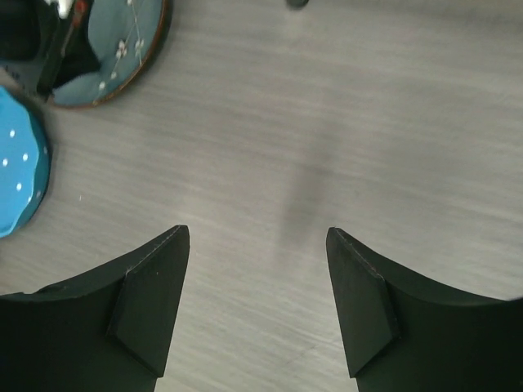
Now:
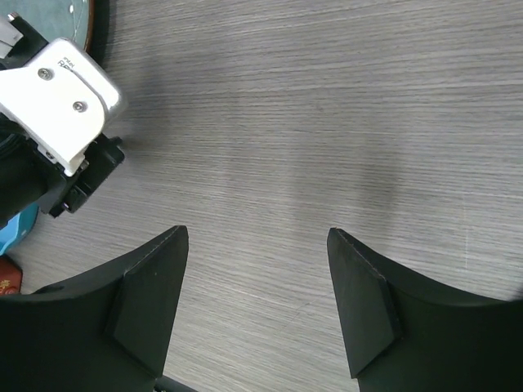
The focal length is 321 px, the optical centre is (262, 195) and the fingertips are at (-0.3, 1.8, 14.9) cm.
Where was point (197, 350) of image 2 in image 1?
[193, 375]
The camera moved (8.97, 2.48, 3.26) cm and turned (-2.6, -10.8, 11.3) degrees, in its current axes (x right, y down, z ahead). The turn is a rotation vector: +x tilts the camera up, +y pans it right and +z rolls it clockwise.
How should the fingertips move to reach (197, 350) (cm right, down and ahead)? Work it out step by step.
Match in image 1: (193, 375)
Lens distortion: small
Without the rotation = (193, 375) rotated by (2.6, 10.8, -11.3) degrees = (289, 358)
Shift in x = 289 - 197 = 92 px
Pixels from centre = 289 - 262 = 27 px
Depth = (focal length · move right - pixels from centre · move ahead) / shift = (321 · 8.97 - 27 · 3.26) / 92 = (2879.37 - 88.02) / 92 = 2791.35 / 92 = 30.3 cm
Right of the camera ≈ -6.2 cm
Down from the camera ≈ 14.8 cm
Offset = (right, down, depth) - fingertips = (-6.2, 14.8, 30.3) - (-0.3, 1.8, 14.9) = (-5.9, 13.0, 15.4) cm
Between the fingers? no
